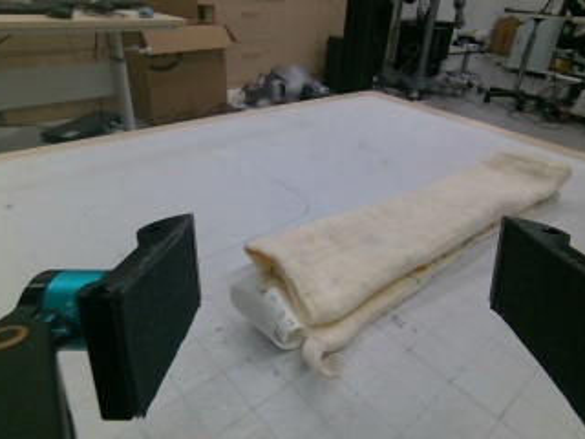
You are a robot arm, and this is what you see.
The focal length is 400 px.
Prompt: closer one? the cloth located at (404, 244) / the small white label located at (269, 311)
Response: The small white label.

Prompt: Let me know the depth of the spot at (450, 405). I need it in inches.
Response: Looks like 6.9 inches.

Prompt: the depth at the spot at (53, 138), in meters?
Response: The depth is 2.092 meters.

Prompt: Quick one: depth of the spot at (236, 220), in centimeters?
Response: That's 29.9 centimeters.

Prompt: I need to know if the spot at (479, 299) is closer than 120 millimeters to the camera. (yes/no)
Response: no

